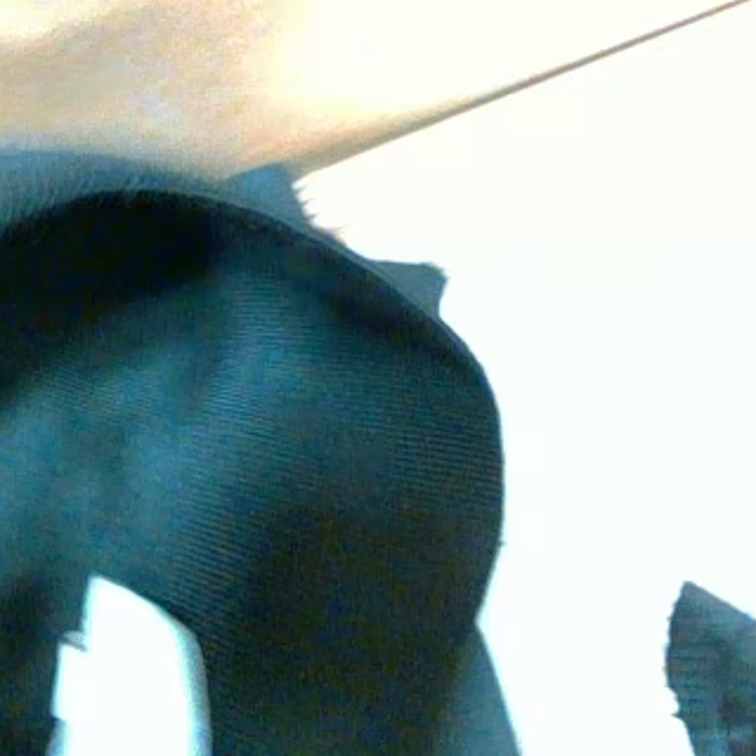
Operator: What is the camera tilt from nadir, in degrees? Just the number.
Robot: 18
